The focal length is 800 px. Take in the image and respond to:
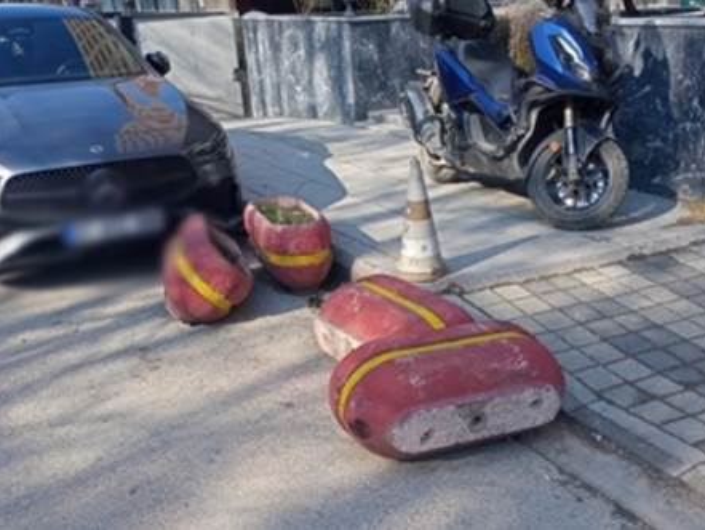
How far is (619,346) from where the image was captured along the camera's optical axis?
12.4 feet

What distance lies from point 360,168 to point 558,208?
2372 millimetres

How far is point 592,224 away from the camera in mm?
5040

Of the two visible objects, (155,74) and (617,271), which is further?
(155,74)

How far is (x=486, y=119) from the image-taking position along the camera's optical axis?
18.2 feet

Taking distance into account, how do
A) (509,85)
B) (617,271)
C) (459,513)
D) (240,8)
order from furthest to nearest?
(240,8) → (509,85) → (617,271) → (459,513)

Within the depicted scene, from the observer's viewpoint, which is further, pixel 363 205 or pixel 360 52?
pixel 360 52

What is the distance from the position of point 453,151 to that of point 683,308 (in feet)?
7.39

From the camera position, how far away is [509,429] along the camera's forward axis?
3068 millimetres

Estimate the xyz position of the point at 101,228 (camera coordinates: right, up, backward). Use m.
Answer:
(-1.36, 0.20, -4.38)

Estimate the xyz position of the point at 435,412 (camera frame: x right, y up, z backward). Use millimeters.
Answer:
(302, -534, -2901)

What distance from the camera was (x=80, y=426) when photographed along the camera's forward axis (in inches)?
134

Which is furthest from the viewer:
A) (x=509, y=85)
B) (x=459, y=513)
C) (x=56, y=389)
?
(x=509, y=85)

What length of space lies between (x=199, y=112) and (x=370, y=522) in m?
3.26

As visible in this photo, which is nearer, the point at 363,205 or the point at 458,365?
the point at 458,365

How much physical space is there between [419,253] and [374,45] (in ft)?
15.5

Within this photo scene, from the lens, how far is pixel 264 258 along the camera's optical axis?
4.65m

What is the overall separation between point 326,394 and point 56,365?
139 cm

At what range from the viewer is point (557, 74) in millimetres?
4764

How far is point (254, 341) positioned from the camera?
4.15 m

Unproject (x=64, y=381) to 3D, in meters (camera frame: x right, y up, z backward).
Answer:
(-1.36, -0.55, -3.80)

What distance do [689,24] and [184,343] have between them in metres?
3.79

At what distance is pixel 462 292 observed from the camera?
434 centimetres
